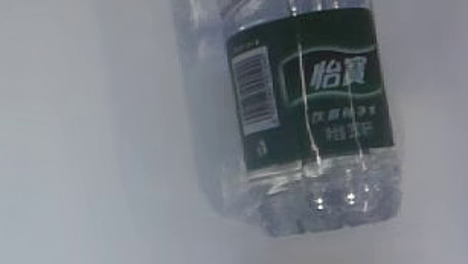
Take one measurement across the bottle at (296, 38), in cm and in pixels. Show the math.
Real size ≈ 5.5 cm
Opposite edges: (228, 46), (374, 31)
Size in the image = √((374 − 228)² + (46 − 31)²) = 147 px
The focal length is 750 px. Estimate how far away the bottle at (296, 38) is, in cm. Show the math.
Distance from the camera = focal length × real size / size in the image = 750 × 5.5 / 147 = 28.1 cm
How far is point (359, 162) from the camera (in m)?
0.28
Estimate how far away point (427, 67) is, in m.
0.34
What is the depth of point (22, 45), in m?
0.33
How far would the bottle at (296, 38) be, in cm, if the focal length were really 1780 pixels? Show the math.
Distance from the camera = focal length × real size / size in the image = 1780 × 5.5 / 147 = 66.6 cm
